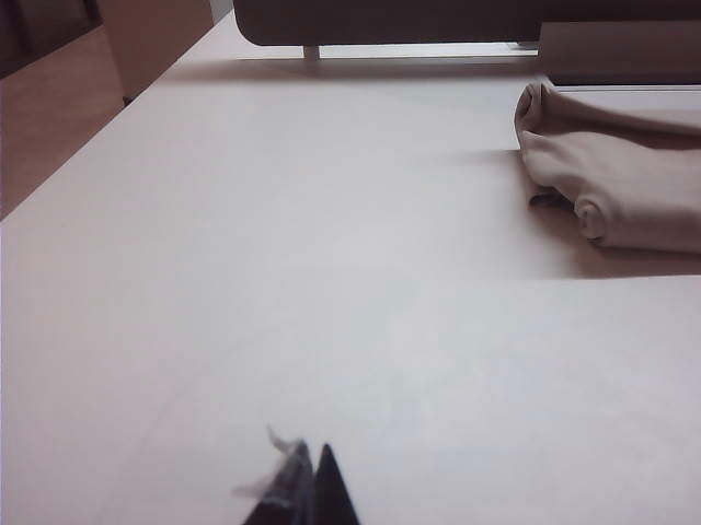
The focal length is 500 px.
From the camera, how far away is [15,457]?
9.11 inches

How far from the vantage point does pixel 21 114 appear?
257.5 cm

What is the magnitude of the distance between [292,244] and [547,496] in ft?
0.75

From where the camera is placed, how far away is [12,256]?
0.36 metres

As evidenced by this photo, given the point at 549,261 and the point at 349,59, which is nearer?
the point at 549,261

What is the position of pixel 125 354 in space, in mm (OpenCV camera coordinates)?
(-132, 51, 282)

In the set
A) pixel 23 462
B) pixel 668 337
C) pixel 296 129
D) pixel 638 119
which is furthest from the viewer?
pixel 296 129

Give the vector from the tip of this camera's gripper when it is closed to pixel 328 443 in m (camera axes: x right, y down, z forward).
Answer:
(-0.006, 0.046, 0.138)

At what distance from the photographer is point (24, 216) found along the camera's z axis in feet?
1.33

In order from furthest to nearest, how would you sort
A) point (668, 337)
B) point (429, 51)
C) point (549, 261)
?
point (429, 51) → point (549, 261) → point (668, 337)

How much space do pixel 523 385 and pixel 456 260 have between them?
0.356 feet

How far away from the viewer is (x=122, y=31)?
6.822 feet

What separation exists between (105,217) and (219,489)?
26.9 centimetres

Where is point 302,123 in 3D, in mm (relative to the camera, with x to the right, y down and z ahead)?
(-63, -155, 547)

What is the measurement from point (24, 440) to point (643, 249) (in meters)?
0.38

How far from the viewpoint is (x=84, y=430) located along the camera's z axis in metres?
0.24

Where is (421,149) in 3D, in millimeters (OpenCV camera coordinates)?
(60, -112, 483)

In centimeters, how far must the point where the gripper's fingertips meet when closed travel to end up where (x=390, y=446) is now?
14.6

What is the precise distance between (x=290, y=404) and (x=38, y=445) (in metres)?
0.12

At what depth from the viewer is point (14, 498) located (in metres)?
0.22

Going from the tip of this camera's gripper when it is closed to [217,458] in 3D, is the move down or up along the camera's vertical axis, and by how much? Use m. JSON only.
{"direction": "down", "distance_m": 0.051}

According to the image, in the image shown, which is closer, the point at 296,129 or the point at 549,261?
the point at 549,261

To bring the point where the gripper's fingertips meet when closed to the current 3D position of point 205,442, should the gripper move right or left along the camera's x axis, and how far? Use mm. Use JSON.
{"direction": "left", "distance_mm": 64}

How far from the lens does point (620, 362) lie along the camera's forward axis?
267mm

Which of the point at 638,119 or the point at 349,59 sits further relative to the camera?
the point at 349,59

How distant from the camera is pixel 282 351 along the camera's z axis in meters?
0.28

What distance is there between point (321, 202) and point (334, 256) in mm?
75
